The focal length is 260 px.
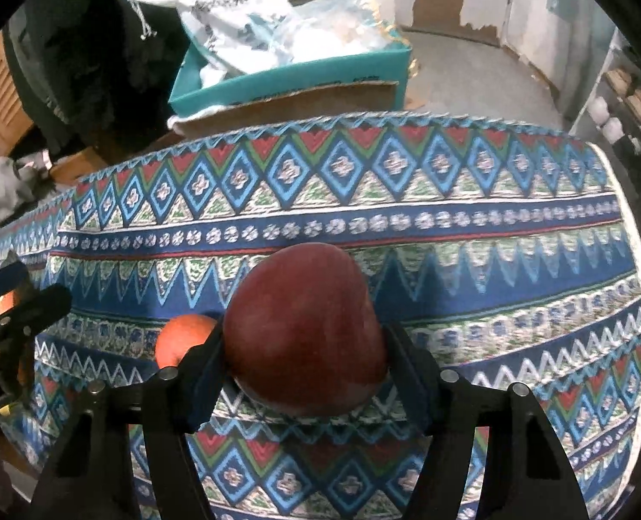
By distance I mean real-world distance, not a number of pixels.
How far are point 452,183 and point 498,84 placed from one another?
1132 millimetres

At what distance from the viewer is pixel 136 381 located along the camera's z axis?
0.142 metres

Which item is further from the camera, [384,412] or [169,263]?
[169,263]

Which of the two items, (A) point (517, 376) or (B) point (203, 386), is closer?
(B) point (203, 386)

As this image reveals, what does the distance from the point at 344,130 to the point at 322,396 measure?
0.164 metres

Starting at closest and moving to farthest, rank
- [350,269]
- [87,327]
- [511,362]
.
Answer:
[350,269] < [511,362] < [87,327]

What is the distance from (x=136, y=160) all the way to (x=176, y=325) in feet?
0.568

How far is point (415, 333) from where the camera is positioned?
14.4cm

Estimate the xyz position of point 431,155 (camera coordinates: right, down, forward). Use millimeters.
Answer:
(78, -72, 162)

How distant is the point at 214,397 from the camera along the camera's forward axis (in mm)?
82

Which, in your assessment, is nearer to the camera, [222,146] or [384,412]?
[384,412]

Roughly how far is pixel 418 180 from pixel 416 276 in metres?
0.064

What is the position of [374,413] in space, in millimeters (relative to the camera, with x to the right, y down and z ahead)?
(31, 88, 131)

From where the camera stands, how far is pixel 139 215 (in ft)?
0.598

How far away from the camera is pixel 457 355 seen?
135 mm

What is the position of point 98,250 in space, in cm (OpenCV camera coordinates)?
(-19.6, -0.7, 17.4)

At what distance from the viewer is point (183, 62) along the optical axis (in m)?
0.305

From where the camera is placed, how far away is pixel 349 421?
0.428 ft

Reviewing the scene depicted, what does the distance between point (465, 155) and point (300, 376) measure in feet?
0.579

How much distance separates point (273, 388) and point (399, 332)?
5.4 cm

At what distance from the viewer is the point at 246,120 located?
33.4 centimetres

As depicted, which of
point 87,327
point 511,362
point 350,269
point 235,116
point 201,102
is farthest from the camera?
point 235,116

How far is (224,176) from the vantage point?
17.7 centimetres
